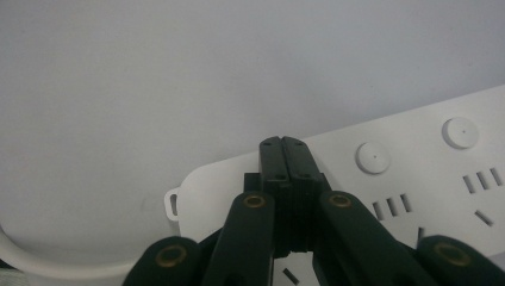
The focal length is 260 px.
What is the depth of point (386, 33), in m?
0.167
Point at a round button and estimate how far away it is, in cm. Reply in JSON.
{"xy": [460, 132], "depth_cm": 11.5}
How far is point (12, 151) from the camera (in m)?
0.145
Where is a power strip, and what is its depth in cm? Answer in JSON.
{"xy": [416, 160], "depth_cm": 11.4}
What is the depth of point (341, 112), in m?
0.153
